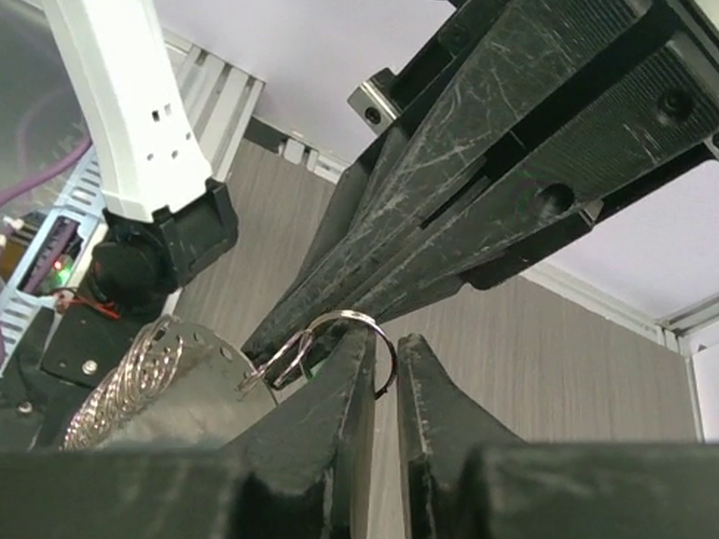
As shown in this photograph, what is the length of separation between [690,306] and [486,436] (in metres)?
1.00

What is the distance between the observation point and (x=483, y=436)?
3.27 inches

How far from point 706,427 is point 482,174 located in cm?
88.8

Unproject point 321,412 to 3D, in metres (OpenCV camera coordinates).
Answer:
(-0.005, 0.021, 0.093)

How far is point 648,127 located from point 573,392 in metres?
0.69

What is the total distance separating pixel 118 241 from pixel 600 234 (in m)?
0.64

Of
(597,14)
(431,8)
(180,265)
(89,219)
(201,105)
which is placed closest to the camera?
(597,14)

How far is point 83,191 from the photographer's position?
58.8 cm

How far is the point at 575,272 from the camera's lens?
926 millimetres

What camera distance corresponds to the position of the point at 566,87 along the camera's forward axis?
0.483 feet

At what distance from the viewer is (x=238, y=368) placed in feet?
0.51

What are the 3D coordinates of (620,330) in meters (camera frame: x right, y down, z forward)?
(0.367, 0.085, 0.875)

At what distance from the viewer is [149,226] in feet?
1.45

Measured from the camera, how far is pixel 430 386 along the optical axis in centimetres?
10.4

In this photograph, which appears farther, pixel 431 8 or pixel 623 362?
pixel 623 362

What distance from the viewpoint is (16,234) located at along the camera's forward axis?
21.34 inches

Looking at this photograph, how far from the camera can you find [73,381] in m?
0.50

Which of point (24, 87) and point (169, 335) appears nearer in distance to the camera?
point (169, 335)

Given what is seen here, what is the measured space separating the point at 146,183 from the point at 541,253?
0.31 metres

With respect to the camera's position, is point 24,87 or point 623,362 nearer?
point 24,87

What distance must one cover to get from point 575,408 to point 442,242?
678 millimetres

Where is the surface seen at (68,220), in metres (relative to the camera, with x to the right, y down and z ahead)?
(-0.252, -0.042, 0.569)

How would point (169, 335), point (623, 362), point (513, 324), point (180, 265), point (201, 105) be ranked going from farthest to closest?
1. point (623, 362)
2. point (513, 324)
3. point (201, 105)
4. point (180, 265)
5. point (169, 335)
